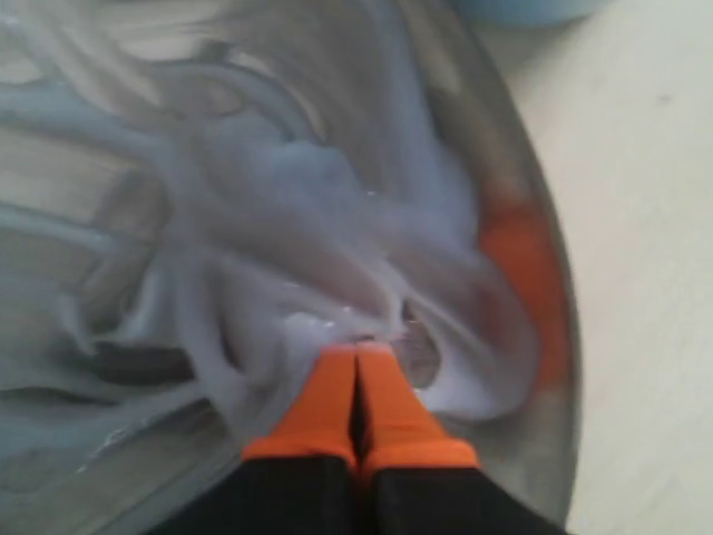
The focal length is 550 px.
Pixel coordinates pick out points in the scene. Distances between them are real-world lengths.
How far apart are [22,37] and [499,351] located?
0.117m

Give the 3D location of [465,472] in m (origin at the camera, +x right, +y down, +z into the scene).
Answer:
(0.015, 0.031, 0.074)

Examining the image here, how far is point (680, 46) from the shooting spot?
0.447ft

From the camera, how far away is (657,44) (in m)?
0.134

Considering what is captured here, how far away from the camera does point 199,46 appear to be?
0.351 feet

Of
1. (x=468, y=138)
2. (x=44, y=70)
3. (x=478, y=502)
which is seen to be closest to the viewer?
(x=478, y=502)

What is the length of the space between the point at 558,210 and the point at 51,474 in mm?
124

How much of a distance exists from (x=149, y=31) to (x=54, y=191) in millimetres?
35

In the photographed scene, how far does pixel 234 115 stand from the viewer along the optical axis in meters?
0.110

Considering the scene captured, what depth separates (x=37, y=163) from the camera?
10.3 centimetres

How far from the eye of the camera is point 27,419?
4.24 inches

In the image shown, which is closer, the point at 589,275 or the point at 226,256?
the point at 226,256

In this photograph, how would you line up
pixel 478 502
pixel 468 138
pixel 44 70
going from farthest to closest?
pixel 468 138 > pixel 44 70 > pixel 478 502

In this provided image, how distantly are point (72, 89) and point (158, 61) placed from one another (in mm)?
16

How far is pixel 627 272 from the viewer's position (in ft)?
0.461

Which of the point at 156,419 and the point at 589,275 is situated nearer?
the point at 156,419

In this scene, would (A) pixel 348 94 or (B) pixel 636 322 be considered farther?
(B) pixel 636 322

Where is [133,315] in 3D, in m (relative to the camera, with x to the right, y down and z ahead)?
(-0.044, 0.015, 0.110)

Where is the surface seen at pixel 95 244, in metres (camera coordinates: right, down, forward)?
(-0.050, 0.001, 0.107)

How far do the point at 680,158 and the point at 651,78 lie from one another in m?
0.022

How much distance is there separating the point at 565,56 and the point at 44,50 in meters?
0.109

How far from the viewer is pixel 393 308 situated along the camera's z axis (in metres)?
0.125

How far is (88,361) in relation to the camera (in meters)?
0.109
